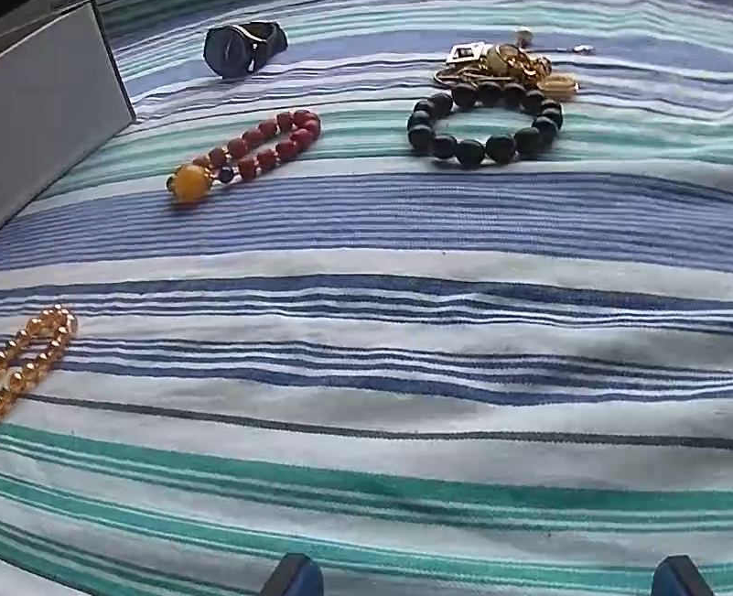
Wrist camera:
Farther one, the yellow bead at (x=190, y=183) or the striped bedspread at (x=586, y=343)? Use a full sentence.
Answer: Between the yellow bead at (x=190, y=183) and the striped bedspread at (x=586, y=343), the object deeper in the scene is the yellow bead.
How far away from the viewer does the point at (x=157, y=196) sit? Use a full sentence.
Answer: The point at (x=157, y=196) has a depth from the camera of 27.3 cm.
how much further is the dark watch at (x=244, y=46) than the point at (x=581, y=543) from the cam
Use a full sentence.
Answer: The offset in depth of the dark watch at (x=244, y=46) relative to the point at (x=581, y=543) is 25.0 cm.
distance from camera to the point at (x=728, y=59)? Use a full sentence.
Answer: From where the picture was taken, the point at (x=728, y=59) is about 29.5 cm away.
Please report the distance between the lens and the point at (x=296, y=124). Use a full sentence.
Answer: Looking through the camera, the point at (x=296, y=124) is about 28.4 cm away.
Estimate the distance that separates the yellow bead at (x=190, y=183) and the point at (x=728, y=59). Use a full sentence.
Answer: The direct distance between the yellow bead at (x=190, y=183) and the point at (x=728, y=59) works out to 33.2 cm.
Taking depth into account, what's the distance between the point at (x=581, y=543) and the dark watch at (x=244, y=46)? Use a full sentence.
Answer: Between the point at (x=581, y=543) and the dark watch at (x=244, y=46), the distance is 36.9 cm.
